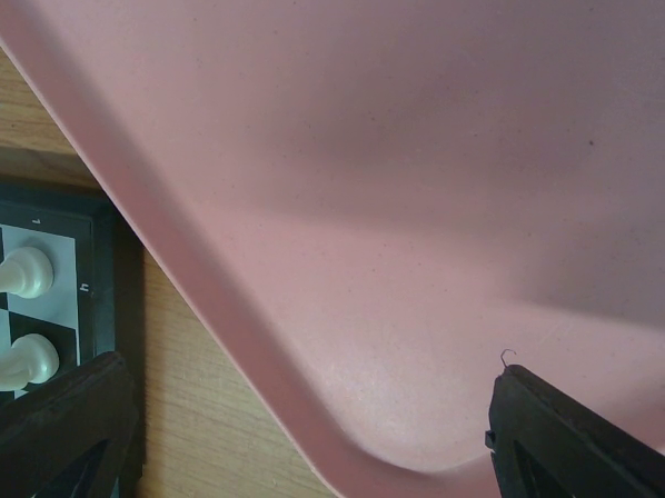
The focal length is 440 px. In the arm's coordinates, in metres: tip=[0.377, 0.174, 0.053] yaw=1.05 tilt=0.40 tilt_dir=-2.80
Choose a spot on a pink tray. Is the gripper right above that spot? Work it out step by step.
Pink tray: pixel (389, 170)
Going straight down, the gripper lands at: (355, 319)
Gap right in the image ≈ 0.009 m
Gap up in the image ≈ 0.044 m
Image right, in the arm's axes = (cos(yaw), sin(yaw)) = (cos(1.05), sin(1.05)) = (0.498, 0.867)
Image up, in the arm's axes = (-sin(yaw), cos(yaw)) = (-0.867, 0.498)
Move = gap right · image right + gap up · image up = 0.009 · (0.498, 0.867) + 0.044 · (-0.867, 0.498) = (-0.034, 0.030) m
Target = tip + move = (0.377, 0.174) + (-0.034, 0.030) = (0.343, 0.204) m
Length of the move = √((-0.034)² + 0.030²) = 0.045 m
Lined up (within 0.02 m)? 0.045 ≥ 0.02, so no
